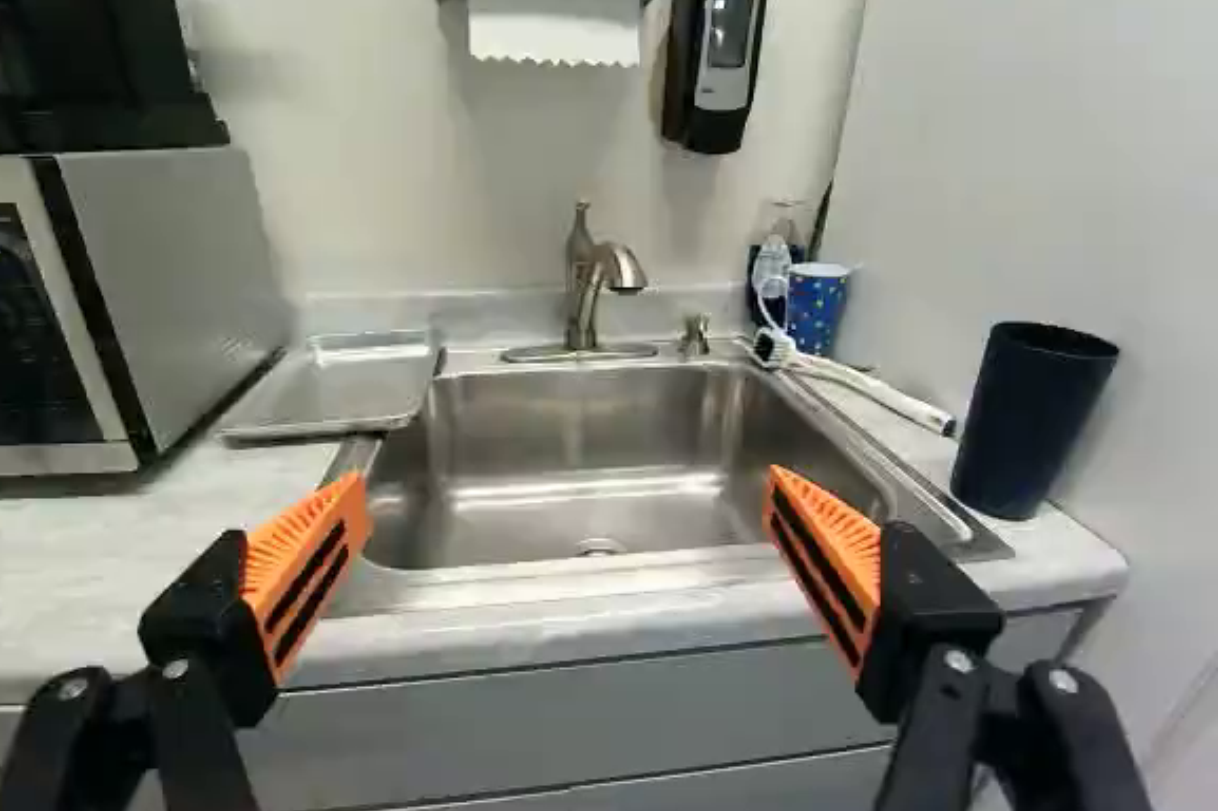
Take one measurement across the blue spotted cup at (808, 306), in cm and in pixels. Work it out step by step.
Real size ~ 7.7 cm
Edge pixels: (788, 303), (840, 312)
Apparent size = sqrt((840 - 788)**2 + (312 - 303)**2) = 53 px
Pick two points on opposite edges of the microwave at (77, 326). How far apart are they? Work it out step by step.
Real size ~ 29.1 cm
Edge pixels: (71, 154), (83, 471)
Apparent size = sqrt((83 - 71)**2 + (471 - 154)**2) = 317 px
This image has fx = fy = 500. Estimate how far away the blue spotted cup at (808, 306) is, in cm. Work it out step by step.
Distance from the camera = focal length * real size / apparent size = 500 * 7.7 / 53 = 72.6 cm
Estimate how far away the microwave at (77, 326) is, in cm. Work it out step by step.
Distance from the camera = focal length * real size / apparent size = 500 * 29.1 / 317 = 45.9 cm
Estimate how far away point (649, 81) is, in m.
0.788
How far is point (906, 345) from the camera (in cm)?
66.6
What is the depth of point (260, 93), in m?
0.731
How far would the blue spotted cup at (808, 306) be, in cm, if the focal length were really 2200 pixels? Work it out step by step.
Distance from the camera = focal length * real size / apparent size = 2200 * 7.7 / 53 = 319.6 cm
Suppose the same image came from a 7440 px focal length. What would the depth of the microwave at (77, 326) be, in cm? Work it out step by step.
Distance from the camera = focal length * real size / apparent size = 7440 * 29.1 / 317 = 683.0 cm
